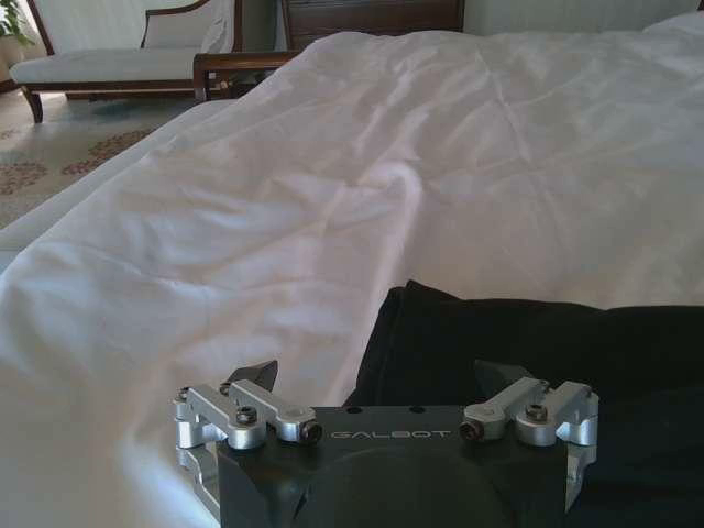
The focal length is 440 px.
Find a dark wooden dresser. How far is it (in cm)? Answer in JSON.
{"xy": [309, 19], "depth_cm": 275.2}
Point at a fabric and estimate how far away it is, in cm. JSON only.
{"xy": [639, 358], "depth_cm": 24.0}
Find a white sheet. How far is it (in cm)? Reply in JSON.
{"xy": [517, 165], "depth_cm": 47.9}
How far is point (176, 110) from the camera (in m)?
3.12
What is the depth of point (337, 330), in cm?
29.3
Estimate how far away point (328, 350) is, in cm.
28.0
